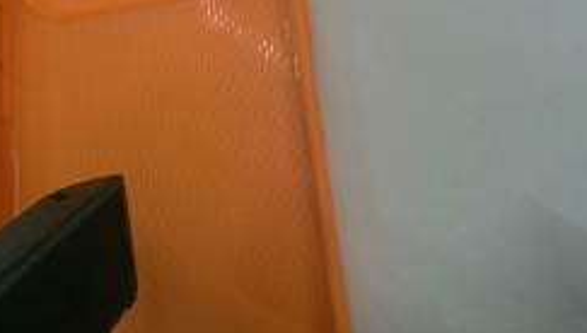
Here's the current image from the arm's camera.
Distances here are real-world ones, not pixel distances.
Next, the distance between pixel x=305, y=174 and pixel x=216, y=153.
0.9 inches
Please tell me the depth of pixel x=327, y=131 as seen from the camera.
It's about 4.8 inches away.
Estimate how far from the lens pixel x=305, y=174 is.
I'd say 4.7 inches.
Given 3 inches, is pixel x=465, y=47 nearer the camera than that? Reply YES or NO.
NO
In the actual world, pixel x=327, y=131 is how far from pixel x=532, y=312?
Approximately 2.4 inches.
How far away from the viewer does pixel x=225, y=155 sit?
Approximately 4.9 inches.
